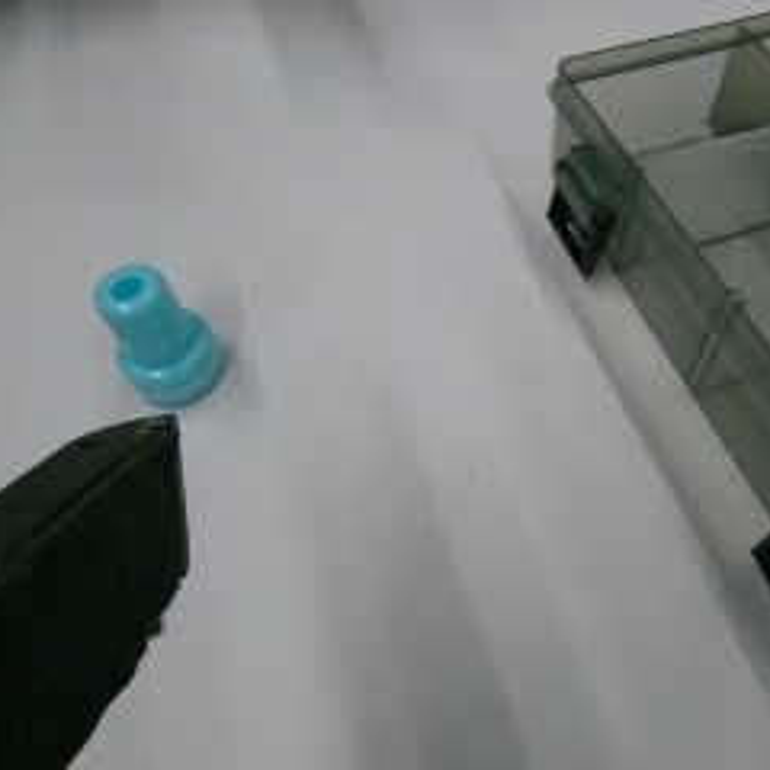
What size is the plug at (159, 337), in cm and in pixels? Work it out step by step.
Real size ≈ 4.1 cm
Edge pixels: (114, 269), (201, 400)
Size in the image = √((201 - 114)² + (400 - 269)²) = 157 px
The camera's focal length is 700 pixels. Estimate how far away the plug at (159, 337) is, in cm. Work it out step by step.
Distance = focal length × real size / size in the image = 700 × 4.1 / 157 = 18.3 cm
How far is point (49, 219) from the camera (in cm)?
23.7
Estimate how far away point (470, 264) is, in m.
0.222
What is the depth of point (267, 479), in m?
0.184
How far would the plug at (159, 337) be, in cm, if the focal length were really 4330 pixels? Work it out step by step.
Distance = focal length × real size / size in the image = 4330 × 4.1 / 157 = 113.1 cm
